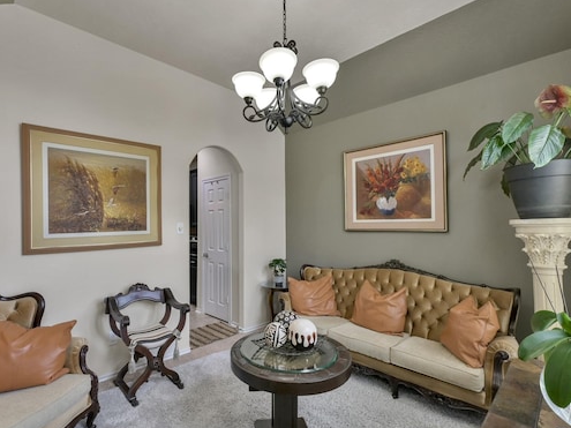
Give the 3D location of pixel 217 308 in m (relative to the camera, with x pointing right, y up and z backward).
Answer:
(-1.07, -1.47, -4.53)

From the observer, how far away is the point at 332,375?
5.82 feet

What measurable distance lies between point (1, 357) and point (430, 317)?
335 centimetres

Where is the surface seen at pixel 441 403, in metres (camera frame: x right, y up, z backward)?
(1.18, -1.46, -2.40)

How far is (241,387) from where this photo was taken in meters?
2.63

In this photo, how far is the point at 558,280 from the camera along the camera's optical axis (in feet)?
7.23

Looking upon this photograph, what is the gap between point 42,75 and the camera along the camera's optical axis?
7.95 feet

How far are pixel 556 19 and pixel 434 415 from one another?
3.08 meters

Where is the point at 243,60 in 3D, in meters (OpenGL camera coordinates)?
(-0.46, 1.63, -3.24)

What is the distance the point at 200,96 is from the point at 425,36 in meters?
2.37

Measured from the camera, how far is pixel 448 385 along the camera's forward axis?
234cm

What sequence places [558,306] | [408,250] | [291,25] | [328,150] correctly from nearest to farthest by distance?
[558,306] < [291,25] < [408,250] < [328,150]

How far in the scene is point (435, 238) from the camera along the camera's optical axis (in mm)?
3261

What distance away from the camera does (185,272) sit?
11.2 ft

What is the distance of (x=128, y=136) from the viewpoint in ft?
9.67

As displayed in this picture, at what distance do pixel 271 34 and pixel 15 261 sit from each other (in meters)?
2.93

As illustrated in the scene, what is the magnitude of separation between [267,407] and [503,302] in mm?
2128

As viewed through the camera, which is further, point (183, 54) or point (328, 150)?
point (328, 150)

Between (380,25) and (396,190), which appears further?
(396,190)

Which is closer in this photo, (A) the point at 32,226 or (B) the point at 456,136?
(A) the point at 32,226

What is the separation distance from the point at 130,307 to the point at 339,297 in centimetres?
230

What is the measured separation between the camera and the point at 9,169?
2.21m

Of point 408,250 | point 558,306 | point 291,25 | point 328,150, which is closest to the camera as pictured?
point 558,306
